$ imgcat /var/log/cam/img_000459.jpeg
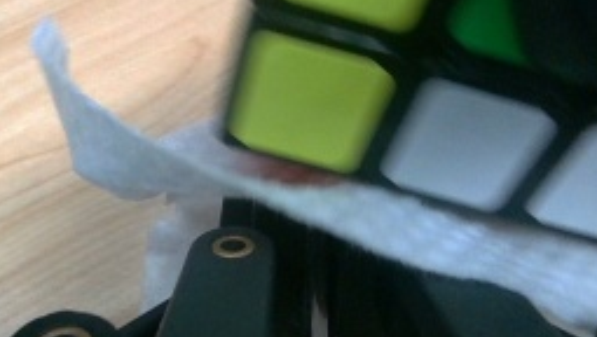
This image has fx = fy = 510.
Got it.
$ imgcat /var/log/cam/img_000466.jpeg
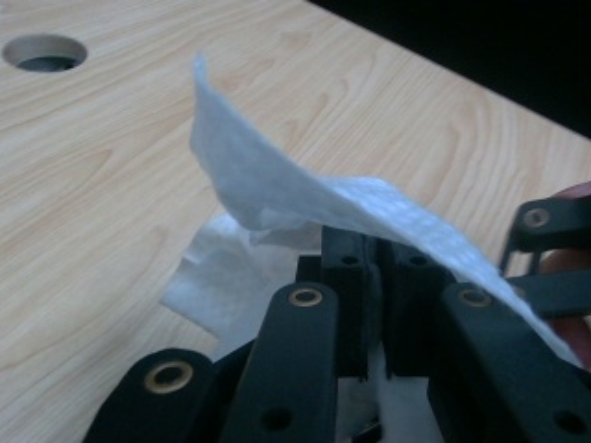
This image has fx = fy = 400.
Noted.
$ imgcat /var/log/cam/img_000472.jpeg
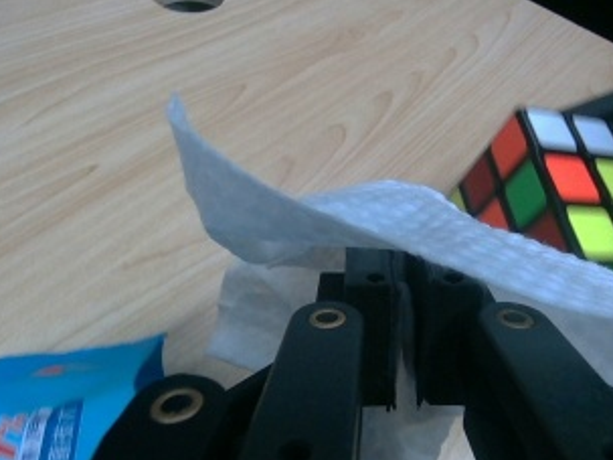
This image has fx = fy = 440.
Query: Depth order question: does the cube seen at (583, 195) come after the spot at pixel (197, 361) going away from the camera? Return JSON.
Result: {"value": false}
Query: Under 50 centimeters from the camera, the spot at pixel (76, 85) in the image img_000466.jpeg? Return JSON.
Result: {"value": true}
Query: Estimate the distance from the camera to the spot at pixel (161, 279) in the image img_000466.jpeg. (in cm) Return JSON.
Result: {"value_cm": 19.4}
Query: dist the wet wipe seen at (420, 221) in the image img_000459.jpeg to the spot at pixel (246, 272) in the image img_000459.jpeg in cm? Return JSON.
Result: {"value_cm": 2.9}
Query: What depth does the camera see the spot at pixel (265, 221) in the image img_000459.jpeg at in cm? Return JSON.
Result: {"value_cm": 9.8}
